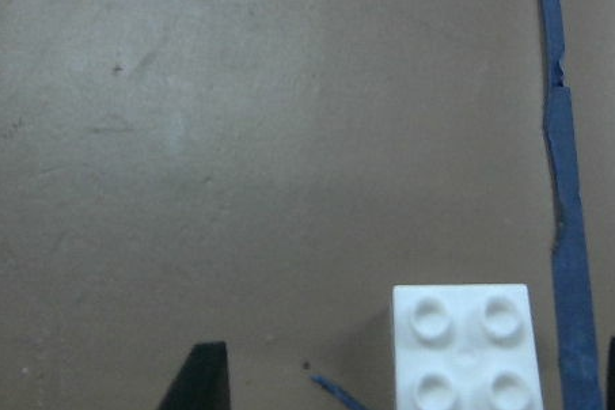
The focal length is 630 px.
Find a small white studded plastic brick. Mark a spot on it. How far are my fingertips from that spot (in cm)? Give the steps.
Where the fingertips would meet: at (414, 356), depth ≈ 16.0 cm
Small white studded plastic brick: at (466, 356), depth ≈ 13.9 cm
Forward = object depth - fingertip depth = 13.9 - 16.0 = -2.1 cm
Right of the fingertips ≈ 1.0 cm
Down from the fingertips ≈ -0.7 cm
Distance = √(forward² + right² + down²) = √((-2.1)² + 1.0² + (-0.7)²) = 2.4 cm
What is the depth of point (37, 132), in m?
0.183
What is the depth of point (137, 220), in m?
0.173
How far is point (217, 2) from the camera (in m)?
0.203
